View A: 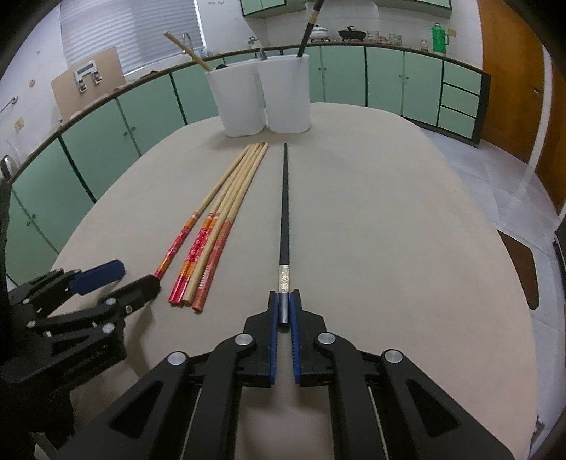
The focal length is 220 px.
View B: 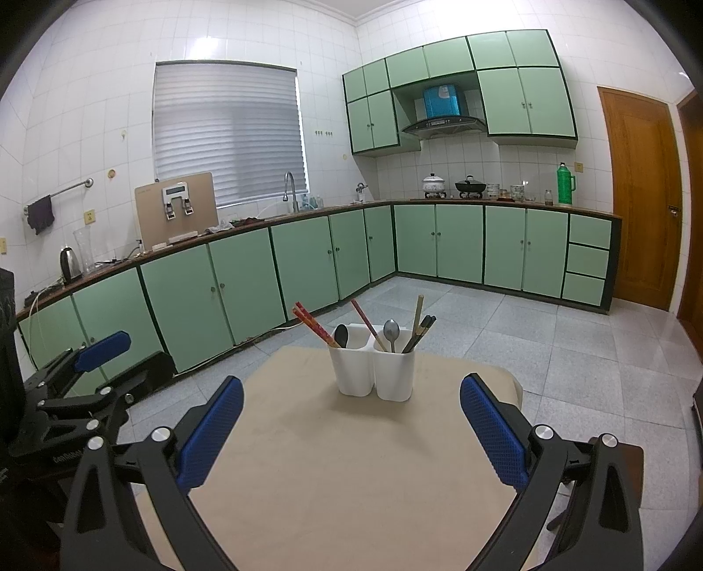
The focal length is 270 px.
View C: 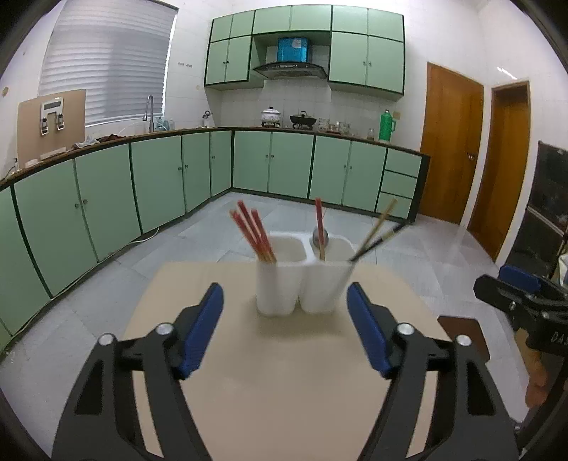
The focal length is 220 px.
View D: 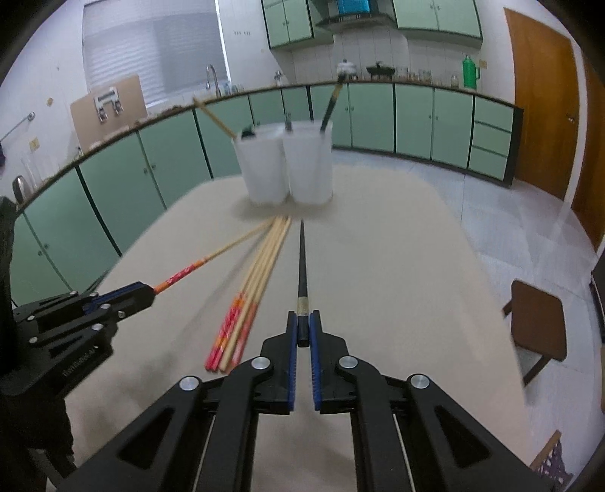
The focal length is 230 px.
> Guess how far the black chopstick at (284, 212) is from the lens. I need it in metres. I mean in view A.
0.173
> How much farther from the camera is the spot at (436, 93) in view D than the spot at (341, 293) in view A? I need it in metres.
1.203
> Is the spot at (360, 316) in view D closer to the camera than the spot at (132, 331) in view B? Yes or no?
yes
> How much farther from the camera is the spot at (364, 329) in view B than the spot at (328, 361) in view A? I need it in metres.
0.424
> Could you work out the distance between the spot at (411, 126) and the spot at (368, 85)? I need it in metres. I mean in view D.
0.552
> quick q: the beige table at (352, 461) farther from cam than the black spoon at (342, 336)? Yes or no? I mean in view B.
no
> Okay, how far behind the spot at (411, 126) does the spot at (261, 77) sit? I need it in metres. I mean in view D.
0.344
